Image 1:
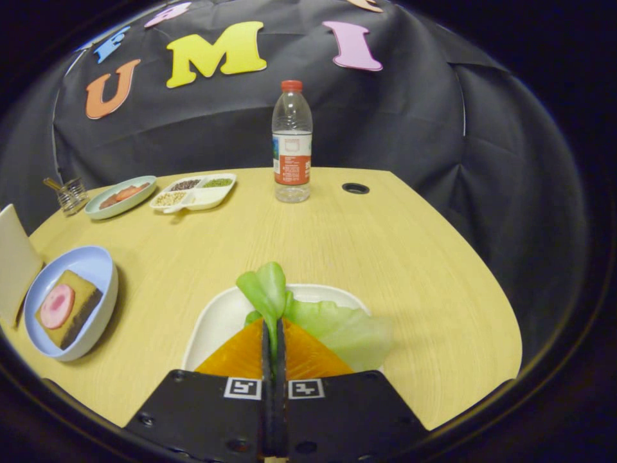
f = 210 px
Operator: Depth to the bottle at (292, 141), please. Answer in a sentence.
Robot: I'd say 28.6 centimetres.
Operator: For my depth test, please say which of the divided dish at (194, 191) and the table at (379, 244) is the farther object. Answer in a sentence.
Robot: I'd go with the divided dish.
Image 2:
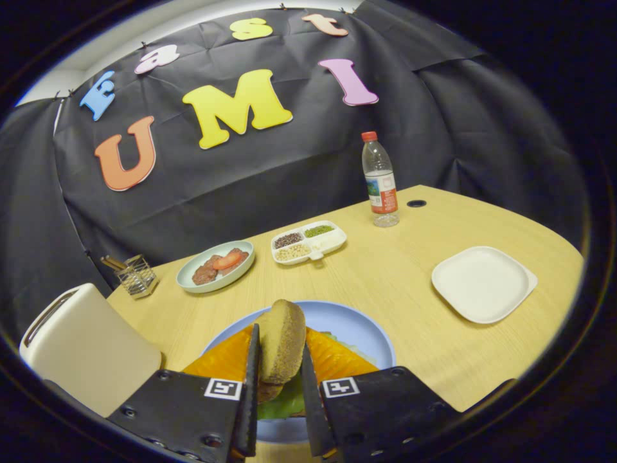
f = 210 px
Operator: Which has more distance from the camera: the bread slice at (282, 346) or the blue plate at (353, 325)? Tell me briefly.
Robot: the blue plate
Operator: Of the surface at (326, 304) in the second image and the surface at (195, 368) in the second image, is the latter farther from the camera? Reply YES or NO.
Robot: NO
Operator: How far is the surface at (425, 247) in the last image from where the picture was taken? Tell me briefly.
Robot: 32.5 centimetres from the camera.
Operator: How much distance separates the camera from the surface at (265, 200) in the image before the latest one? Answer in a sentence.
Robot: The camera is 35.5 centimetres from the surface at (265, 200) in the image before the latest one.
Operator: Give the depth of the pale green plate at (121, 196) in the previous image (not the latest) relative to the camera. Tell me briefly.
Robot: Roughly 34.5 centimetres from the viewpoint.
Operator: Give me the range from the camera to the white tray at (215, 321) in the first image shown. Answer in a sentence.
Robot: The camera is 14.3 centimetres from the white tray at (215, 321) in the first image shown.
